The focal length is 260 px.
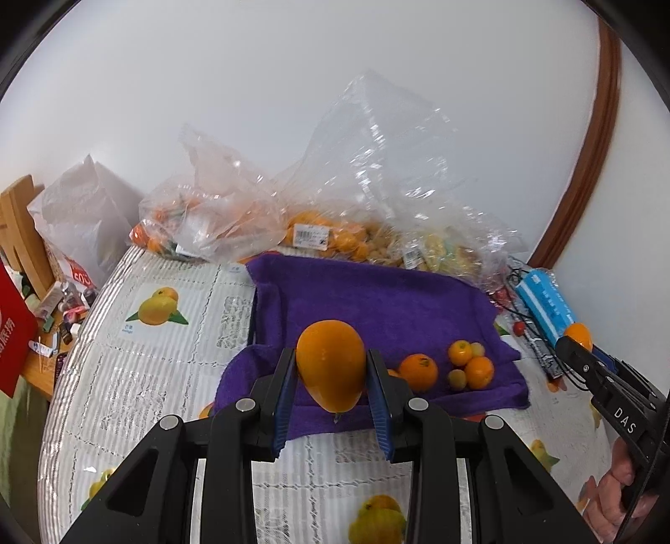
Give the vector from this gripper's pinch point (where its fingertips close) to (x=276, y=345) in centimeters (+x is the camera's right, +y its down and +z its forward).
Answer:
(-5.6, 2.2, 12.8)

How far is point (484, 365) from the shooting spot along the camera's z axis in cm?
25.8

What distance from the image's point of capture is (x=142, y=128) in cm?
32.0

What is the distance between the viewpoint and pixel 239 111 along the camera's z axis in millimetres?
342

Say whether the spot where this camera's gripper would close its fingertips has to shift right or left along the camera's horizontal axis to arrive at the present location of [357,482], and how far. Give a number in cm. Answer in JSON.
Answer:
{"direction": "right", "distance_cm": 2.4}

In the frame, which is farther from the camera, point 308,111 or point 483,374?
point 308,111

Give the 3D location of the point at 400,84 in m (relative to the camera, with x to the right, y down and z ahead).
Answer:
(0.118, -0.351, 0.322)

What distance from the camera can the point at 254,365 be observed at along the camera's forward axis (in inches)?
8.52

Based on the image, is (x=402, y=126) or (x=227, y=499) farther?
(x=402, y=126)

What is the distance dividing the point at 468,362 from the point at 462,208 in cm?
19.1

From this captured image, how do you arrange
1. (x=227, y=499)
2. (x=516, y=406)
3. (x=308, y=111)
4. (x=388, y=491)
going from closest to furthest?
(x=227, y=499) → (x=388, y=491) → (x=516, y=406) → (x=308, y=111)

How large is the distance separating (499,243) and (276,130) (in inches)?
15.30

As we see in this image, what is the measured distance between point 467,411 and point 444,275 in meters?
0.216

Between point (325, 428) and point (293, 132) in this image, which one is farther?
point (293, 132)

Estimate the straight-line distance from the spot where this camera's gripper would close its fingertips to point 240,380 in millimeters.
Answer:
109

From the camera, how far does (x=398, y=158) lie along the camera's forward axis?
29.9 cm

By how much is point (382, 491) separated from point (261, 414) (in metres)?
0.194

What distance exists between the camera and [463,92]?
323mm

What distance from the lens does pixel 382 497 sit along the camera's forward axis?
0.174 metres

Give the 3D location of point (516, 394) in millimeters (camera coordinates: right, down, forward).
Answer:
(233, 131, 242)

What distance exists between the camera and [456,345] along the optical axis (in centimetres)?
28.7

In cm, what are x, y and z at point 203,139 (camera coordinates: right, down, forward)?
(-14.0, -16.7, 22.3)

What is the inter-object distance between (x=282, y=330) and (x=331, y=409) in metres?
0.184

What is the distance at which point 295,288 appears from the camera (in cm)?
33.3

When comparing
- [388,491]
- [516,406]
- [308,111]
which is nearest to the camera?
[388,491]

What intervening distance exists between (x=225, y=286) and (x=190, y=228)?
0.095 m

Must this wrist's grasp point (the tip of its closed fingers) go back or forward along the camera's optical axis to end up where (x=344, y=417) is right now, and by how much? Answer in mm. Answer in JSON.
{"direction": "forward", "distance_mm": 73}
